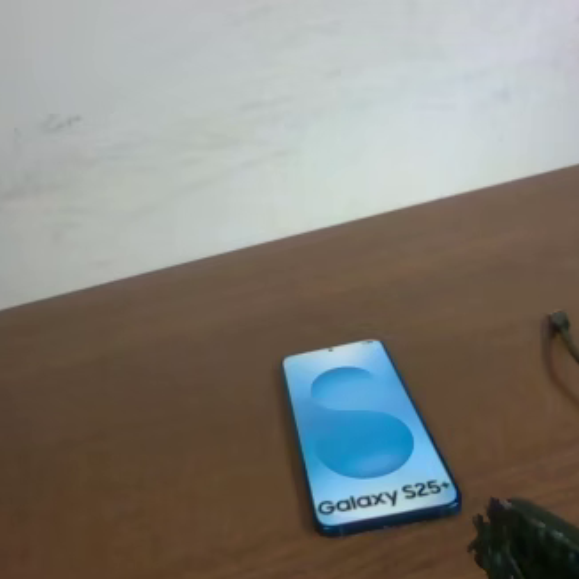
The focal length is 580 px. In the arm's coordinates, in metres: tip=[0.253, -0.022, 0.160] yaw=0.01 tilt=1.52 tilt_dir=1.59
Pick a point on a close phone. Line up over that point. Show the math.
Close phone: at (379, 478)
Going straight down, the gripper lands: below the image
Error right in the image: about 0.048 m
Error up in the image: about 0.166 m
Image right, in the arm's axes = (cos(yaw), sin(yaw)) = (cos(0.01), sin(0.01)) = (1.000, 0.010)
Image up, in the arm's axes = (-sin(yaw), cos(yaw)) = (-0.010, 1.000)
Move = error right * image right + error up * image up = 0.048 * (1.000, 0.010) + 0.166 * (-0.010, 1.000) = (0.046, 0.166) m
Goal = tip + move = (0.253, -0.022) + (0.046, 0.166) = (0.299, 0.144) m
Length of the move = sqrt(0.046^2 + 0.166^2) = 0.172 m
Already lined up (within 0.02 m)? 0.172 >= 0.02, so no
